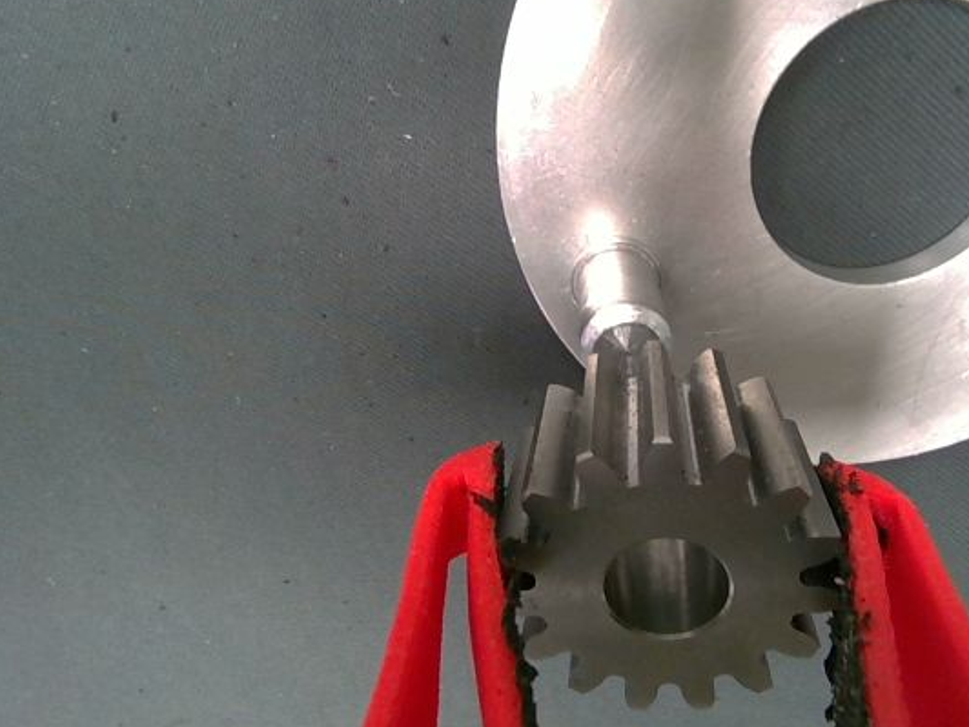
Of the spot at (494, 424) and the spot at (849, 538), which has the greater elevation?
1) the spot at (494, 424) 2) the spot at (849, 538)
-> 2) the spot at (849, 538)
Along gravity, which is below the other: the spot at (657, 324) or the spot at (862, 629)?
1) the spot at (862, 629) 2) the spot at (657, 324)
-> 2) the spot at (657, 324)
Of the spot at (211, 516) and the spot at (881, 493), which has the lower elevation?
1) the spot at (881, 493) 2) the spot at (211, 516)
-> 2) the spot at (211, 516)
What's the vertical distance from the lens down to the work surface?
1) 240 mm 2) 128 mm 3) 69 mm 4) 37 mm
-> 2) 128 mm
